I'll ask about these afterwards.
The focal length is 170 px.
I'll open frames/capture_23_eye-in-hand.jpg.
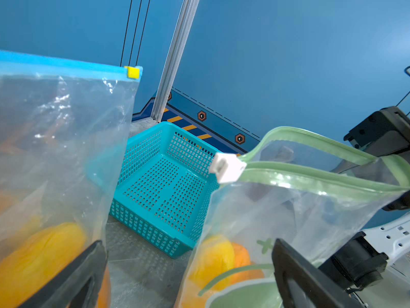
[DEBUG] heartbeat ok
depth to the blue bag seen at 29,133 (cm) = 9.4
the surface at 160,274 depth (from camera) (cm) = 31.2
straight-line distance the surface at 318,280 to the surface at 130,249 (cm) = 33.5
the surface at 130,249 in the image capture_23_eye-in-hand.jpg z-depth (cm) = 32.0
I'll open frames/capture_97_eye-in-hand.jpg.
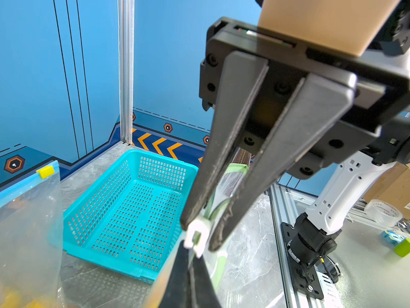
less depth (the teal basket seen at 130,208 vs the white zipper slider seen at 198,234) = white zipper slider
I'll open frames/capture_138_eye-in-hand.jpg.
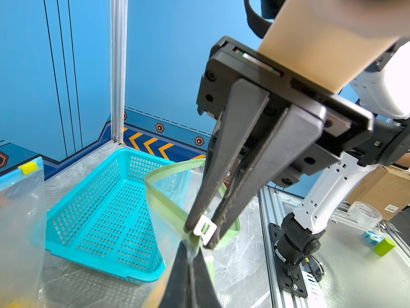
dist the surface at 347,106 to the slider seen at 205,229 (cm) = 10.0
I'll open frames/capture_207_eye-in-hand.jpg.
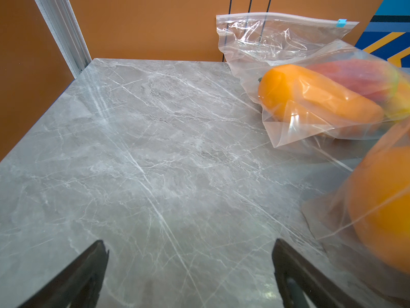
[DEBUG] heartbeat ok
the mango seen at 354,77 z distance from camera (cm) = 24.1
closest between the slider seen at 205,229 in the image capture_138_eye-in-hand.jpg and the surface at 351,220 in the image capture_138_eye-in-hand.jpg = slider seen at 205,229 in the image capture_138_eye-in-hand.jpg
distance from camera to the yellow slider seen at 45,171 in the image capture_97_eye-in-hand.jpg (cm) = 18.2
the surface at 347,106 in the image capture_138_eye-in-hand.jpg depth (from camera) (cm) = 10.2
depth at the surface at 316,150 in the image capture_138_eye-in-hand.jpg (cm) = 11.4
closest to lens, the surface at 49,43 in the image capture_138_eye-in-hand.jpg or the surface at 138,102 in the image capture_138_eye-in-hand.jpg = surface at 49,43 in the image capture_138_eye-in-hand.jpg
